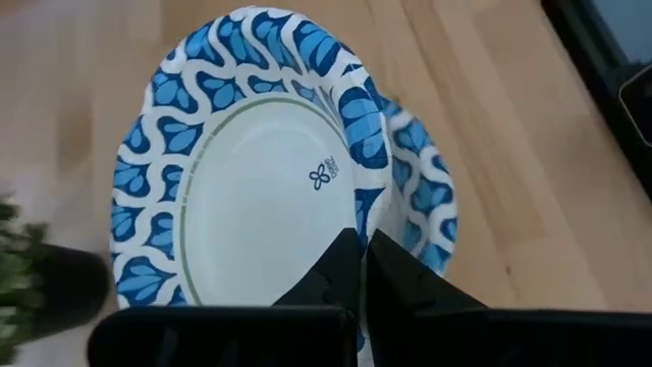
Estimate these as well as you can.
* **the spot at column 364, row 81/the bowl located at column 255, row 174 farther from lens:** the bowl located at column 255, row 174
